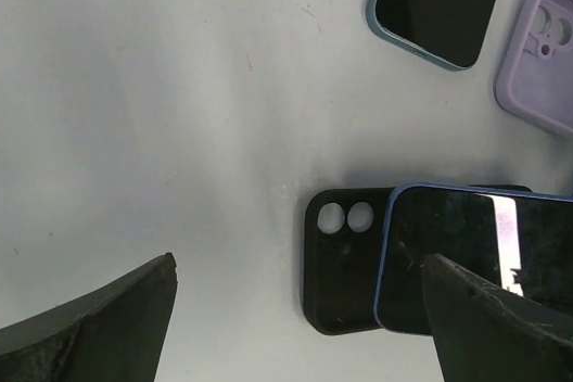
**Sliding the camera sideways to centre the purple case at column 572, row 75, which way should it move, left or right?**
Right

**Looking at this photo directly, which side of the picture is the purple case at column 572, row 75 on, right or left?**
Right

